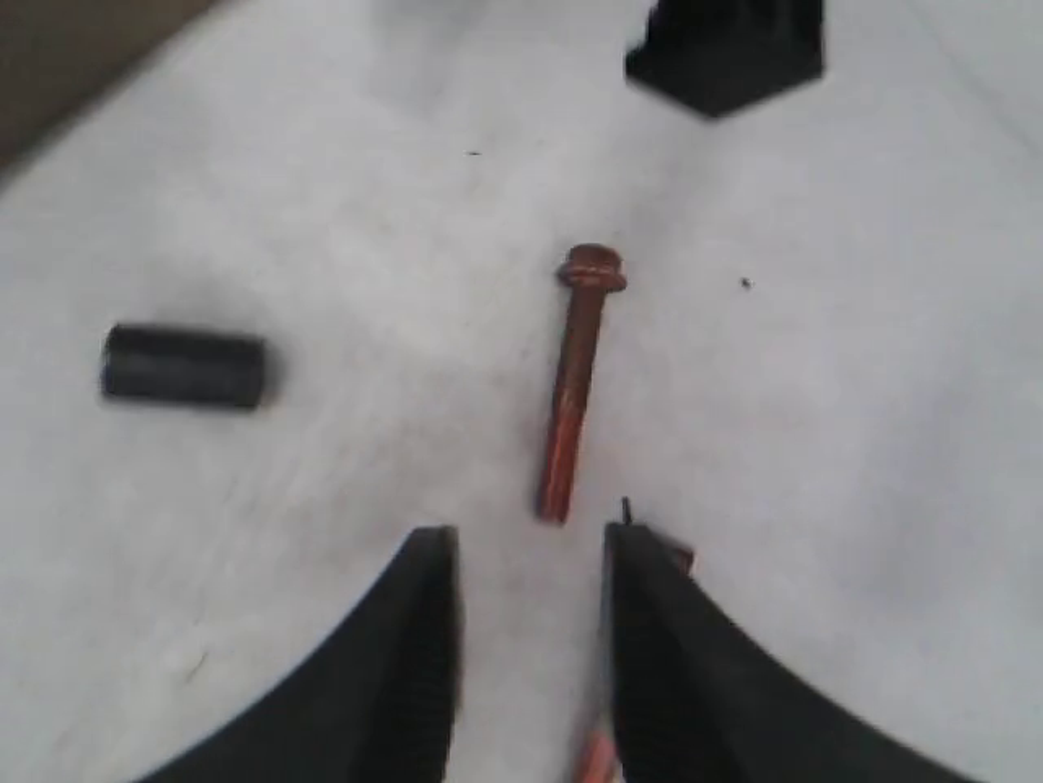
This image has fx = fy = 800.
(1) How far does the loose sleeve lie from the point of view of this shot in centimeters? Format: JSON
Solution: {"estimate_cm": 19.0}
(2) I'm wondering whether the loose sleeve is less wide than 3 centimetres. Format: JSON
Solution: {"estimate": true}
